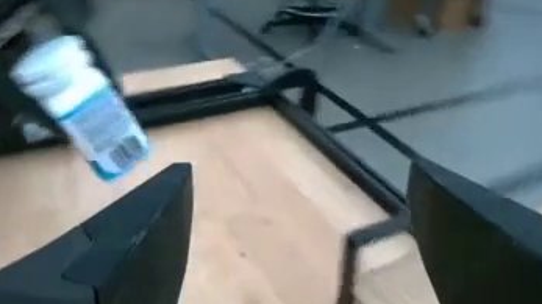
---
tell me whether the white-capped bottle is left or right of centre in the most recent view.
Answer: left
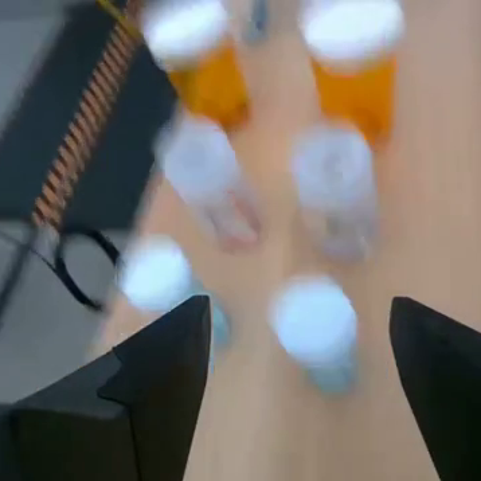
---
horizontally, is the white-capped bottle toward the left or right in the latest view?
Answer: right
